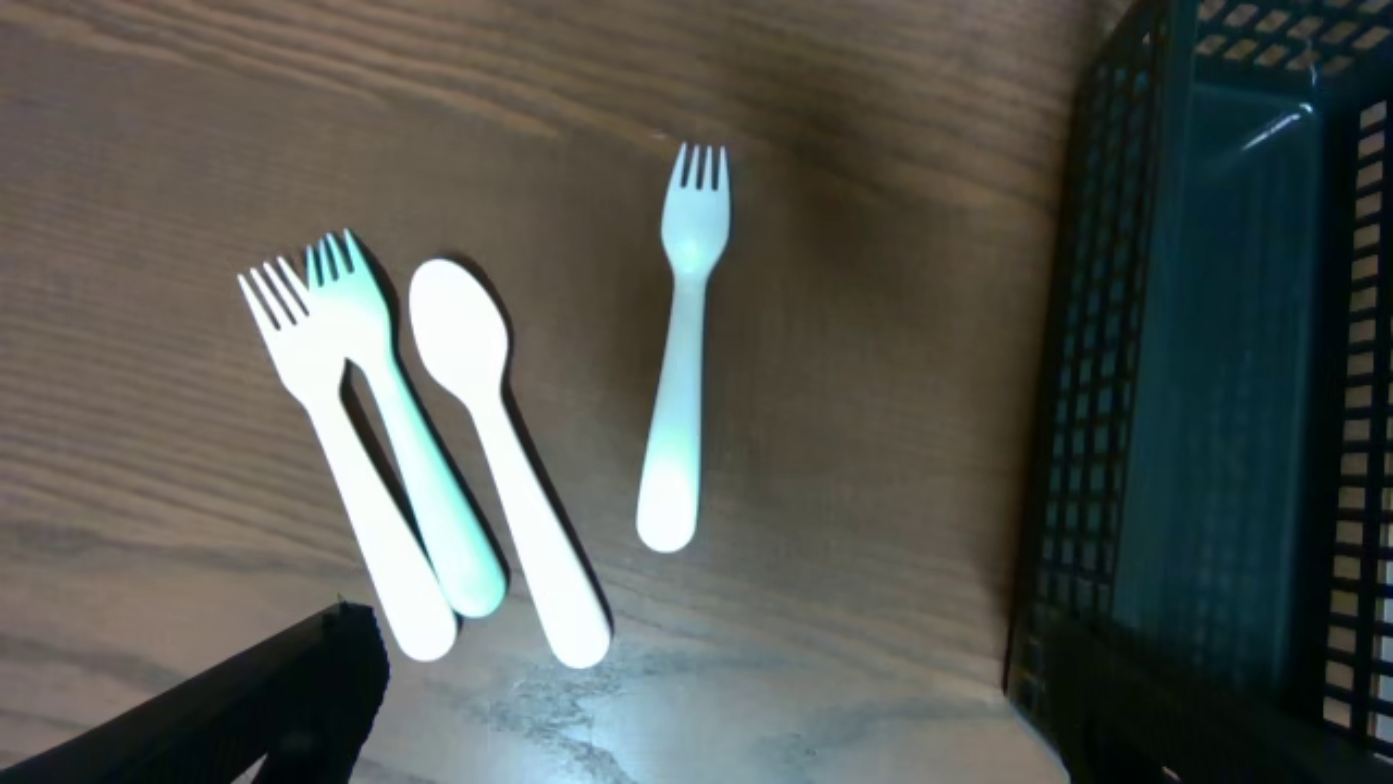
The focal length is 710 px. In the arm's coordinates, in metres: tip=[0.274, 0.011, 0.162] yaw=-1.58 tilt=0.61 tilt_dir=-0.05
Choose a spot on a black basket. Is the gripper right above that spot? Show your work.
Black basket: pixel (1206, 545)
Going straight down, the gripper lands at: (684, 553)
Gap right in the image: about 0.198 m
Gap up in the image: about 0.005 m
Image right, in the arm's axes = (cos(yaw), sin(yaw)) = (cos(-1.58), sin(-1.58)) = (-0.009, -1.000)
Image up, in the arm's axes = (-sin(yaw), cos(yaw)) = (1.000, -0.009)
Move = gap right * image right + gap up * image up = 0.198 * (-0.009, -1.000) + 0.005 * (1.000, -0.009) = (0.003, -0.198) m
New position = tip + move = (0.274, 0.011) + (0.003, -0.198) = (0.277, -0.187) m
Length of the move = sqrt(0.003^2 + (-0.198)^2) = 0.198 m
Lined up (within 0.02 m)? 0.198 >= 0.02, so no
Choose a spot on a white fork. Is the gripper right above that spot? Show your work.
White fork: pixel (418, 613)
Going straight down, the gripper lands at: (684, 553)
Gap right in the image: about -0.097 m
Gap up in the image: about -0.022 m
Image right, in the arm's axes = (cos(yaw), sin(yaw)) = (cos(-1.58), sin(-1.58)) = (-0.009, -1.000)
Image up, in the arm's axes = (-sin(yaw), cos(yaw)) = (1.000, -0.009)
Move = gap right * image right + gap up * image up = -0.097 * (-0.009, -1.000) + (-0.022) * (1.000, -0.009) = (-0.021, 0.097) m
New position = tip + move = (0.274, 0.011) + (-0.021, 0.097) = (0.253, 0.108) m
Length of the move = sqrt((-0.021)^2 + 0.097^2) = 0.099 m
Lined up (within 0.02 m)? 0.099 >= 0.02, so no
